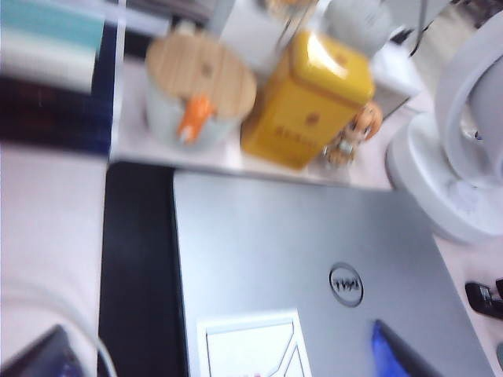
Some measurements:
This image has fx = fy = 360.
Query: Point to the yellow tin. Answer NOT_FOUND if you can't see it.
Result: x=310, y=97
Query: What's the z-distance of the closed laptop located at x=314, y=268 from the camera? Answer NOT_FOUND if you can't see it.
Result: About 0.349 m.
